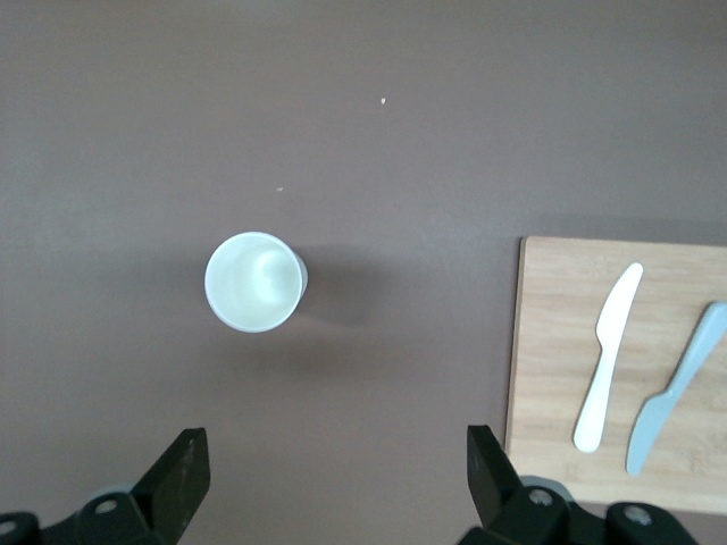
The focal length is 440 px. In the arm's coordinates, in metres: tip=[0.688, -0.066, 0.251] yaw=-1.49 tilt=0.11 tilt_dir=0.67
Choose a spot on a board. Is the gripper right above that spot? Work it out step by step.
Board: at (550, 340)
Going straight down, the gripper lands at: (369, 331)
Gap right in the picture: about 0.164 m
Gap up in the picture: about -0.007 m
Picture right, in the arm's axes = (cos(yaw), sin(yaw)) = (cos(-1.49), sin(-1.49)) = (0.081, -0.997)
Picture up, in the arm's axes = (-sin(yaw), cos(yaw)) = (0.997, 0.081)
Move = gap right * picture right + gap up * picture up = 0.164 * (0.081, -0.997) + (-0.007) * (0.997, 0.081) = (0.006, -0.164) m
Target = tip + move = (0.688, -0.066) + (0.006, -0.164) = (0.694, -0.230) m
Length of the move = sqrt(0.006^2 + (-0.164)^2) = 0.164 m
Lined up (within 0.02 m)? 0.164 >= 0.02, so no
